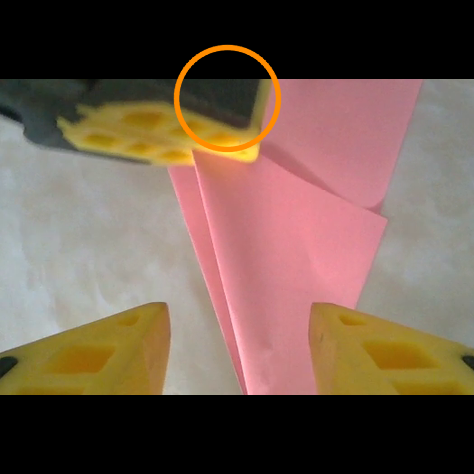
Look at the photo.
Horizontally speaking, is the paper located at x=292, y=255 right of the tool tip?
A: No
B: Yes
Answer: B
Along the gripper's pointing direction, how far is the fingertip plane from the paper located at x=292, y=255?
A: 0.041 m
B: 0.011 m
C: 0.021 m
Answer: A
